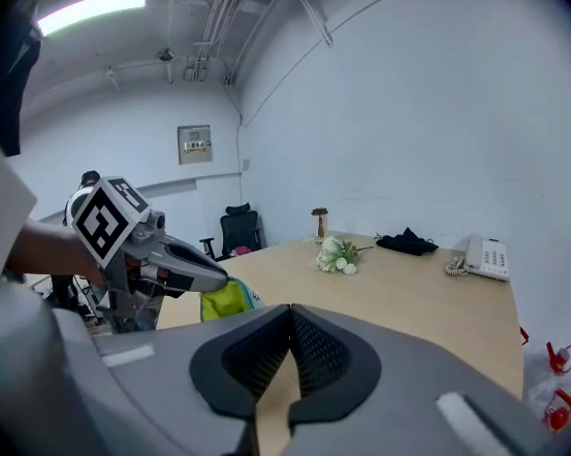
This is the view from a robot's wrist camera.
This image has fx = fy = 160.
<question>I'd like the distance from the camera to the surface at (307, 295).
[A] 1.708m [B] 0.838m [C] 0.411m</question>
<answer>C</answer>
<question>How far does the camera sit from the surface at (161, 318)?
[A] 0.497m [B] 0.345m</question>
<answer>B</answer>
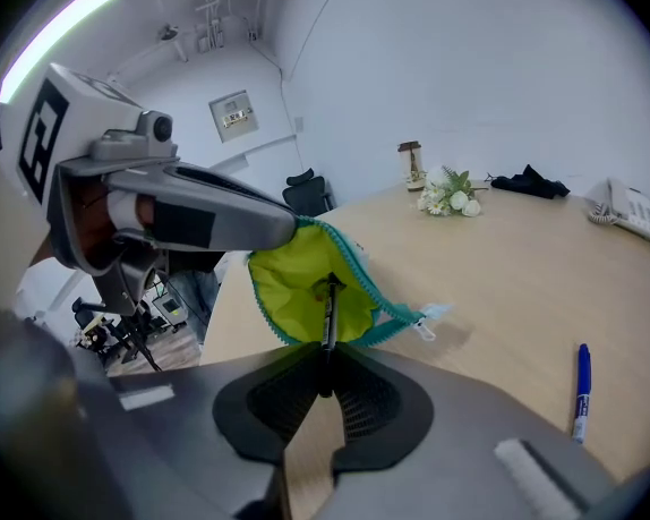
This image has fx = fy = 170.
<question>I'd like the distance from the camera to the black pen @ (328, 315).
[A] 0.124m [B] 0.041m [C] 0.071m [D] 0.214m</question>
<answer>A</answer>
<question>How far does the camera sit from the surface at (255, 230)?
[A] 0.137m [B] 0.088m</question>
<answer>B</answer>
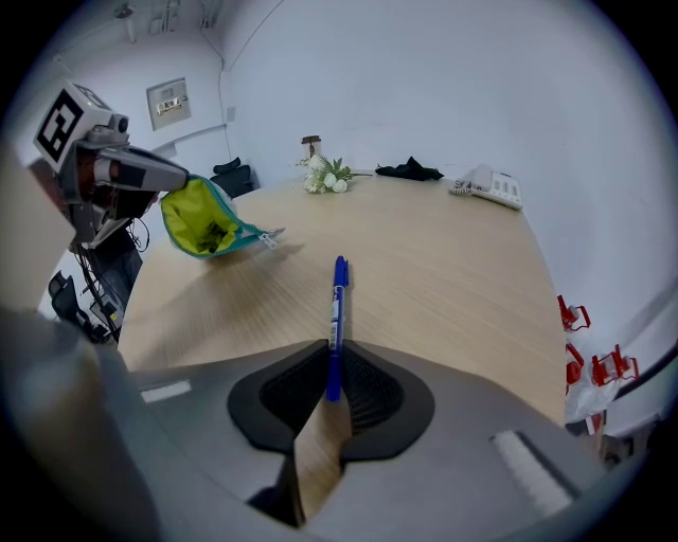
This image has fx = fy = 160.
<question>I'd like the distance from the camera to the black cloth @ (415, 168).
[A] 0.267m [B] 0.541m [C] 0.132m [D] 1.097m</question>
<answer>B</answer>
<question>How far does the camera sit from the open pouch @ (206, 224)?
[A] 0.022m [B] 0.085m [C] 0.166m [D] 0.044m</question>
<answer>C</answer>
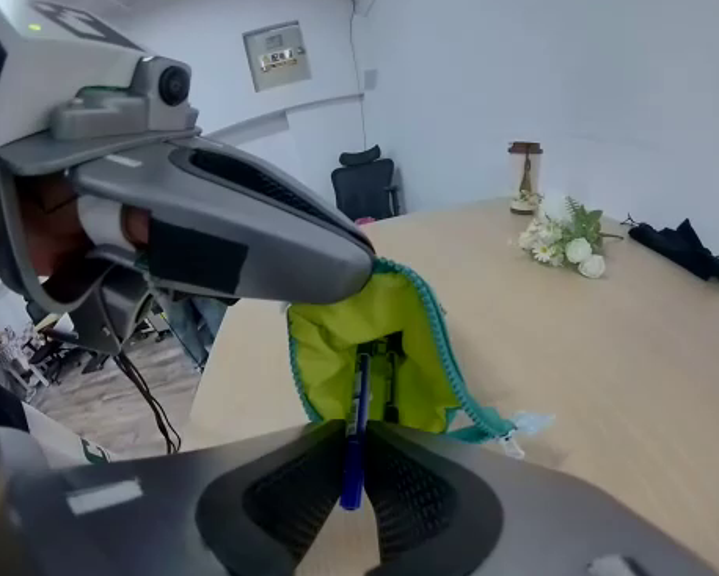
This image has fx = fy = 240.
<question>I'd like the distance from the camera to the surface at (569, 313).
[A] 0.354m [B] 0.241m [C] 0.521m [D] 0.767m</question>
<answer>B</answer>
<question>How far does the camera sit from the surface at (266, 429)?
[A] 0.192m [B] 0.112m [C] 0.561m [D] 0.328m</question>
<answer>A</answer>
